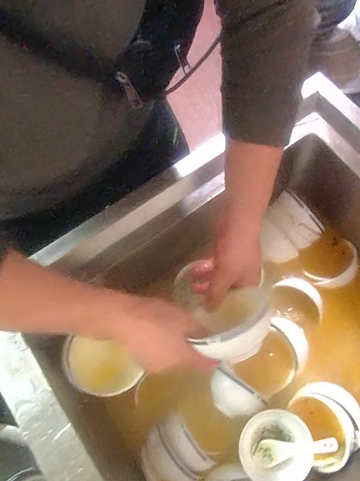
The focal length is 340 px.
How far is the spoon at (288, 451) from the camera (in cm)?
51.8
